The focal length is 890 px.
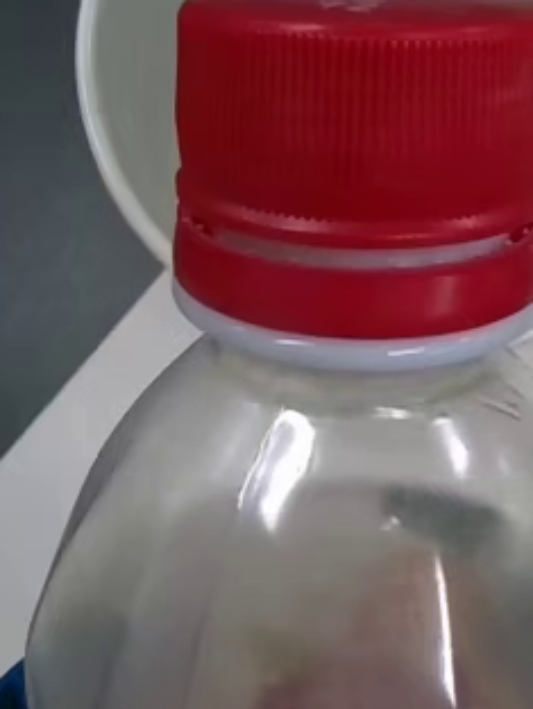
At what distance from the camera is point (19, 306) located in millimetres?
1300

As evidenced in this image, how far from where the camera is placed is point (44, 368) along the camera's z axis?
1.276 metres

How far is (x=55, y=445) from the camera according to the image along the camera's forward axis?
1.604 ft

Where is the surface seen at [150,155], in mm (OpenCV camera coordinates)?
(-41, -72, 326)

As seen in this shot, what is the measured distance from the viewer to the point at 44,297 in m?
1.302

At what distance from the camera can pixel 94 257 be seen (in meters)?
1.310

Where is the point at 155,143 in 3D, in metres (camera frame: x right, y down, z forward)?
(-0.041, -0.079, 0.334)

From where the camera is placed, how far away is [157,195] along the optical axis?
0.299 metres

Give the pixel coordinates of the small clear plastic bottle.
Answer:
[354, 626]

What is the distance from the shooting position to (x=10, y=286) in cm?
130.9

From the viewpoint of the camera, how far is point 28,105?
137.7 cm
